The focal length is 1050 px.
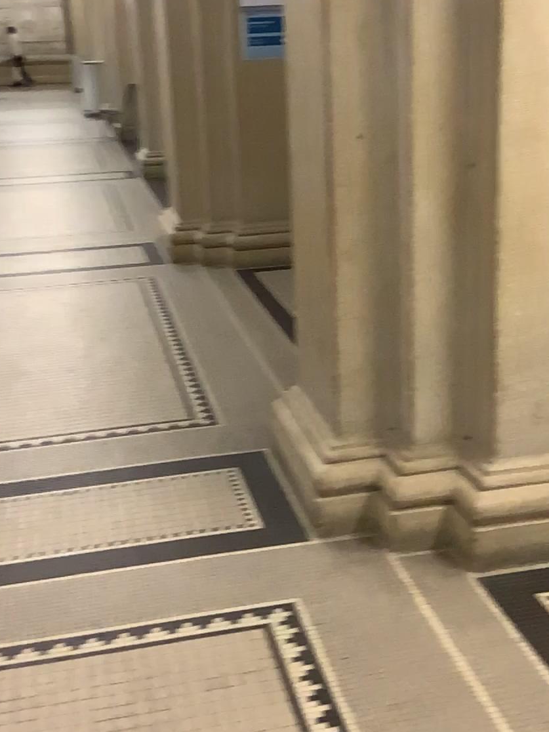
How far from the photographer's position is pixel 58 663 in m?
2.62

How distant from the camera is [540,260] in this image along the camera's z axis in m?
2.81

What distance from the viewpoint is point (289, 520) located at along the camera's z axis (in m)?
3.31

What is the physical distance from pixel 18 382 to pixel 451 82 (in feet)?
8.52

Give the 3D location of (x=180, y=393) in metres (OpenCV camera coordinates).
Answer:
(-0.39, 0.11, 4.42)

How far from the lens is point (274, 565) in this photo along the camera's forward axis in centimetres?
303

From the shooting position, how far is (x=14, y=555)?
3.16 meters

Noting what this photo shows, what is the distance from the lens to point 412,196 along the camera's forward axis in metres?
2.85

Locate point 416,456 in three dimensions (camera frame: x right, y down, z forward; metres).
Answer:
(0.42, 0.26, 3.07)

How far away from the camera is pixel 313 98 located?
2910mm

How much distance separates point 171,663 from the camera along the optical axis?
2.60 m

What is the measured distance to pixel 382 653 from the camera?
259 centimetres

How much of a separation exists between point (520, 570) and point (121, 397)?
202cm

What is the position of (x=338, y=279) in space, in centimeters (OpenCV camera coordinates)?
(18, -25, 302)
